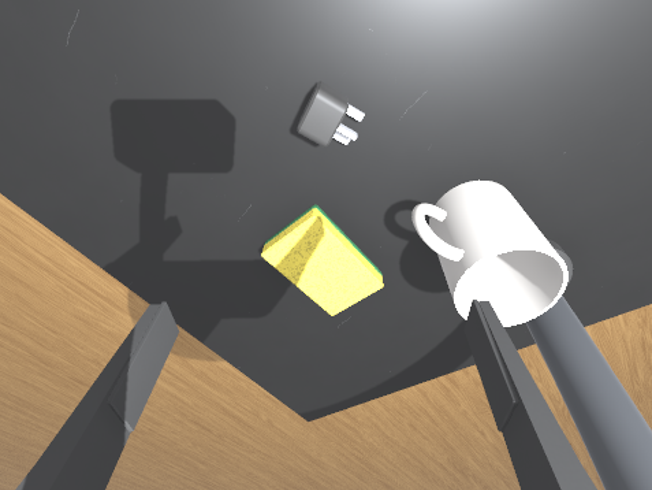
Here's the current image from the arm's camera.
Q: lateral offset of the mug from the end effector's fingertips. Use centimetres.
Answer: 11.3 centimeters to the right
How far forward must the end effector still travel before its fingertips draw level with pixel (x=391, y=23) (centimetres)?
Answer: approx. 22.4 centimeters
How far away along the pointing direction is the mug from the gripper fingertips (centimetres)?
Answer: approx. 14.1 centimeters
